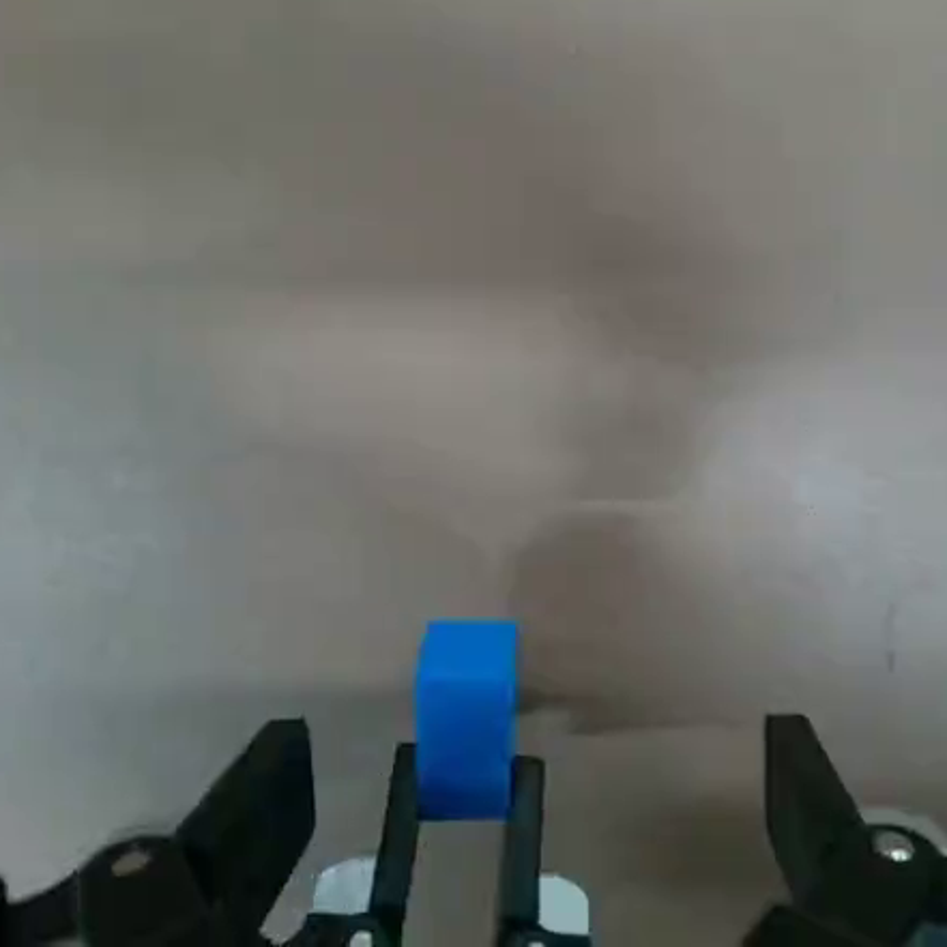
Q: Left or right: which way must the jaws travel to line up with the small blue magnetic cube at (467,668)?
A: For the small blue magnetic cube at (467,668), it's left.
